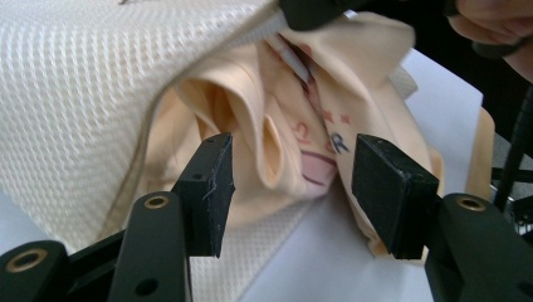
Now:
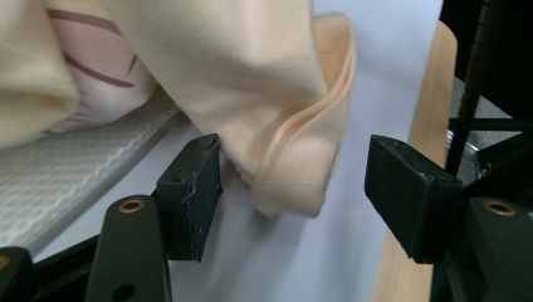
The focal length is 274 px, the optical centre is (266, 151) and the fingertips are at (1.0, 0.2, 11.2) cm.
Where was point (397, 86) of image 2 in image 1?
[452, 169]
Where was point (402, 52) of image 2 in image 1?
[454, 139]
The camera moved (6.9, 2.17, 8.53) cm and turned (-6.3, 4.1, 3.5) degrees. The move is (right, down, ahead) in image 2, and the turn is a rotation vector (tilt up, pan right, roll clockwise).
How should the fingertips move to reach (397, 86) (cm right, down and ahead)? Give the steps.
Same point in image 1: (452, 169)
Lens distortion: small
Without the rotation = (452, 169) rotated by (6.3, -4.1, -3.5) degrees = (425, 128)
Parallax in y = 128 - 86 = 42 px
Pixels from centre = 128 - 151 = -23 px
Depth = (focal length × move down - pixels from centre × move ahead) / parallax = (274 × 2.17 - (-23) × 8.53) / 42 = (594.58 - (-196.19)) / 42 = 790.77 / 42 = 18.8 cm
Right of the camera = (x - centre x) × depth / focal length = (397 - 266) × 18.8 / 274 = 9.0 cm
Down from the camera = (y - centre y) × depth / focal length = (86 - 151) × 18.8 / 274 = -4.5 cm
Offset = (right, down, depth) - fingertips = (9.0, -4.5, 18.8) - (1.0, 0.2, 11.2) = (8.0, -4.7, 7.6) cm
Would closing now pinch that exact spot? no
